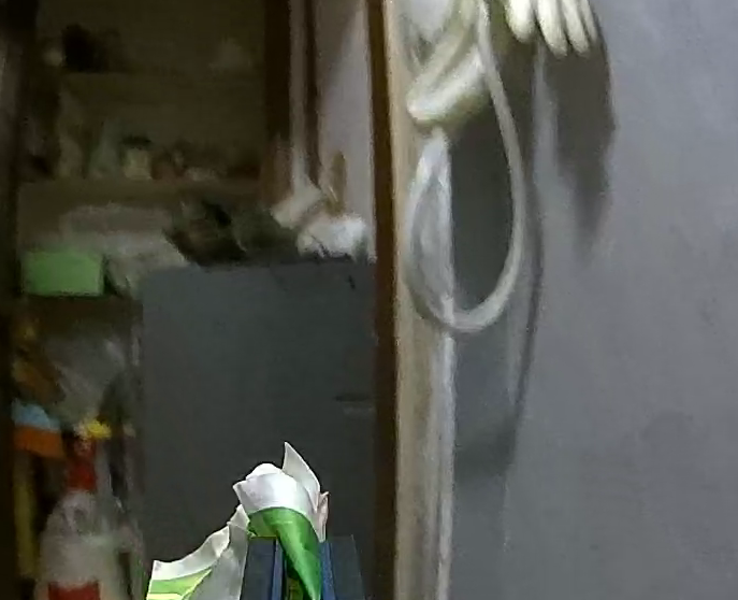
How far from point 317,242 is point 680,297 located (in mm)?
1010

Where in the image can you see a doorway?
[181,204]

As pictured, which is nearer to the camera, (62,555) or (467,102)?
(467,102)

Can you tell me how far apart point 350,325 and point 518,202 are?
1.766 ft

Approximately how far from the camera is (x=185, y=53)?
213.1cm

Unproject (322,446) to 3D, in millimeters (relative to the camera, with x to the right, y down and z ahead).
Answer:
(-86, 275, 1221)

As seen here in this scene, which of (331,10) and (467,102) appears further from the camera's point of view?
(331,10)

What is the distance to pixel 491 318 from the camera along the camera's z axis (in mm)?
830

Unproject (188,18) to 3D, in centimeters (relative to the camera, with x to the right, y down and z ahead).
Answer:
(-60.9, -101.9, 214.7)

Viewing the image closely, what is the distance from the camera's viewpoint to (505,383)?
909mm

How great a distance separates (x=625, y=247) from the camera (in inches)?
27.22

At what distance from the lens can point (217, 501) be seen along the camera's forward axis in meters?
1.130

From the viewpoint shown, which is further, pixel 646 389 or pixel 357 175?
pixel 357 175

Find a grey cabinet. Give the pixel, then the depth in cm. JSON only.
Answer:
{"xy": [266, 398], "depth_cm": 119.0}

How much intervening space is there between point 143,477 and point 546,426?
70.1cm

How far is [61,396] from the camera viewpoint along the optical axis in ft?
5.787

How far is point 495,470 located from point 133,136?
1.701 metres

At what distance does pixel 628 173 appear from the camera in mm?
688

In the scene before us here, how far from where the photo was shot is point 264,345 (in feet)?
3.934
